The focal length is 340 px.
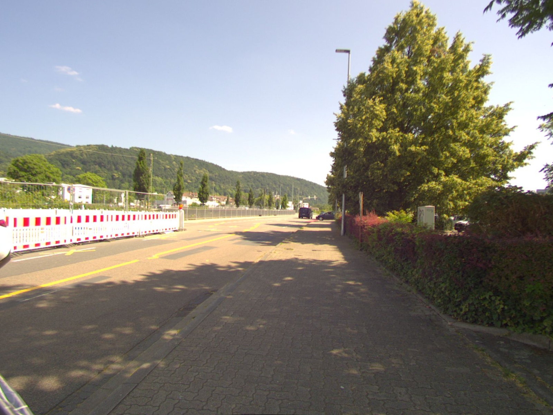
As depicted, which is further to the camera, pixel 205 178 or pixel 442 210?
pixel 205 178

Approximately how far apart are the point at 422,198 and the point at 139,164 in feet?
76.3

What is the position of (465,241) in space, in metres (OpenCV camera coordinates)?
(2.39, 0.42, 4.46)

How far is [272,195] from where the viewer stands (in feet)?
256

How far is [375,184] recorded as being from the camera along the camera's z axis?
16006 mm

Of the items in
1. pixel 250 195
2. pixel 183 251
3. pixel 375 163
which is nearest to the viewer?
pixel 183 251

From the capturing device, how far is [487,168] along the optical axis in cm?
1675

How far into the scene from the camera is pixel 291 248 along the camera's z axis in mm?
12964

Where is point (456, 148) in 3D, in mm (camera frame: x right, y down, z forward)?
(8000, -2562, 15596)

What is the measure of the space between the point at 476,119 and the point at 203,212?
29254 mm

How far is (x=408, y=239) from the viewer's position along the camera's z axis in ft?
22.1

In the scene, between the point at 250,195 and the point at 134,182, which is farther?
the point at 250,195

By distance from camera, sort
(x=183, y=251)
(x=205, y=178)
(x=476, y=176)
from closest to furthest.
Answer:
(x=183, y=251) < (x=476, y=176) < (x=205, y=178)

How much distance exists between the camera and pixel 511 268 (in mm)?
4030

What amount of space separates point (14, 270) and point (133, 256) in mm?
3876

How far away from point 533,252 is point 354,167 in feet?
41.5

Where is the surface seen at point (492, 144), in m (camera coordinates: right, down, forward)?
(9.82, -2.79, 15.99)

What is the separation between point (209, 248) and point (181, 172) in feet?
84.5

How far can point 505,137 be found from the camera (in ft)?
51.7

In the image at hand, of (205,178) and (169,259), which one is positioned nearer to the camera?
(169,259)

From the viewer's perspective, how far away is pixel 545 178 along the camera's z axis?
67.3 ft

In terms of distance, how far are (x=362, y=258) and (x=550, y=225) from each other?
6.38m

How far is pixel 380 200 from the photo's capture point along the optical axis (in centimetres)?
1580
